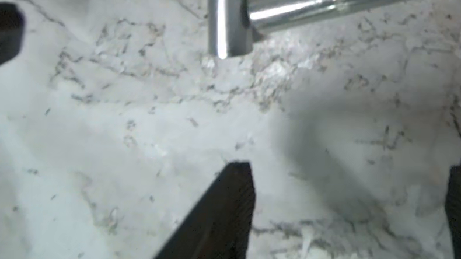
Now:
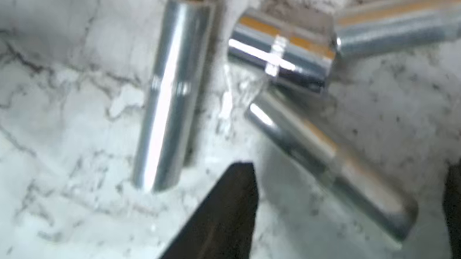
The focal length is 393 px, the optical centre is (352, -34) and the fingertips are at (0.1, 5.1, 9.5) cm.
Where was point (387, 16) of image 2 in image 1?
out of view
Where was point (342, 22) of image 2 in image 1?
out of view
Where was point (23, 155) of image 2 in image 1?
[53, 26]
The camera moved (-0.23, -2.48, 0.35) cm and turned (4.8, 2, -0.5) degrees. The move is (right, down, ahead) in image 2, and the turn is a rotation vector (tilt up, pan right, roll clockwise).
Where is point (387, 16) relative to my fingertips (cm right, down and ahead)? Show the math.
Same point in image 1: out of view, so can't triangulate
Estimated depth ≈ 9.4 cm
Right of the camera = (x - centre x) * depth / focal length = (387 - 352) * 9.4 / 393 = 0.8 cm
Down from the camera = (y - centre y) * depth / focal length = (16 - (-34)) * 9.4 / 393 = 1.2 cm
Offset = (right, down, depth) - fingertips = (0.8, 1.2, 9.4) - (0.1, 5.1, 9.5) = (0.7, -3.9, -0.1) cm
Between the fingers? no
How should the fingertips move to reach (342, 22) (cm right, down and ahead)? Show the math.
Same point in image 1: out of view, so can't triangulate
Estimated depth ≈ 9.5 cm
Right of the camera = (x - centre x) * depth / focal length = (342 - 352) * 9.5 / 393 = -0.2 cm
Down from the camera = (y - centre y) * depth / focal length = (22 - (-34)) * 9.5 / 393 = 1.4 cm
Offset = (right, down, depth) - fingertips = (-0.2, 1.4, 9.5) - (0.1, 5.1, 9.5) = (-0.3, -3.7, 0.0) cm
Between the fingers? no
